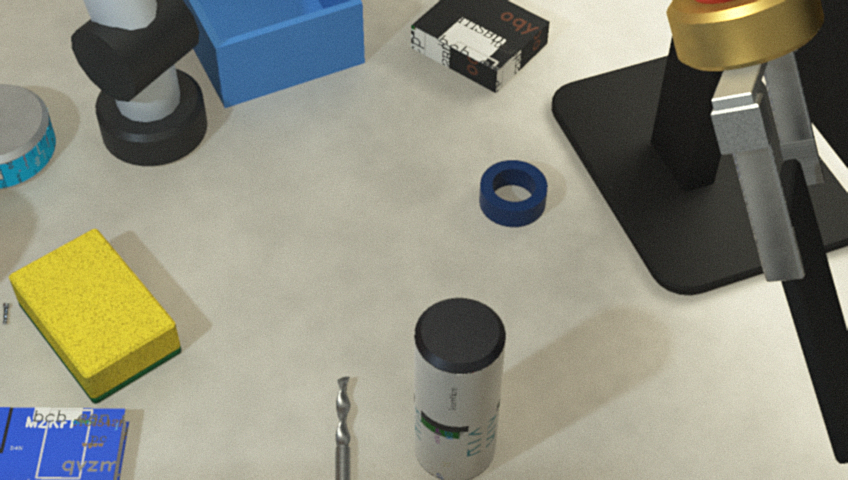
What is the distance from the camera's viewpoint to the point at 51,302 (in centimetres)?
91.2

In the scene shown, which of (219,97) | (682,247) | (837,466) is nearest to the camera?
(837,466)

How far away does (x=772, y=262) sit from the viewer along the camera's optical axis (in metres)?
0.649

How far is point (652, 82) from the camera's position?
42.56 inches

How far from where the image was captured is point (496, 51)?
107.9cm

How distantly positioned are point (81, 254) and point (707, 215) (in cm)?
44.9

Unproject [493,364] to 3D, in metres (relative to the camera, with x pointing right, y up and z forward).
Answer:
(0.040, -0.071, 0.772)

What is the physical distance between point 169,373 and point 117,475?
8.2cm

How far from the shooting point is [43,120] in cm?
101.8

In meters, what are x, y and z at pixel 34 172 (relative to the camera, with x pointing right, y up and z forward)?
(-0.293, 0.051, 1.020)

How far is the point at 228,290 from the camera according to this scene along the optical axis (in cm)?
96.2

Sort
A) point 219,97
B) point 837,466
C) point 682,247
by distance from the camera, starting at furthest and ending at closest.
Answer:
point 219,97 → point 682,247 → point 837,466

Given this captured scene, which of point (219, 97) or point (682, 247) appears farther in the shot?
point (219, 97)

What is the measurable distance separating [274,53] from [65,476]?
1.225ft

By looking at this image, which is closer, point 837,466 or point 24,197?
point 837,466

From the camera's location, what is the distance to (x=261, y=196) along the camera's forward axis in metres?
1.017

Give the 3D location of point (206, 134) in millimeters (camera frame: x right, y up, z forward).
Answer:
(-169, 82, 1056)

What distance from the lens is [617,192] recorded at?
100.9 cm

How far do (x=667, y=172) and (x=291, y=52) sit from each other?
30.5 cm

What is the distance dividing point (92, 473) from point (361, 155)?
32.8 cm

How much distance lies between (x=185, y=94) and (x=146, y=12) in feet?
0.316

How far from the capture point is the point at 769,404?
906mm

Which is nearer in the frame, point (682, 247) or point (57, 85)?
point (682, 247)
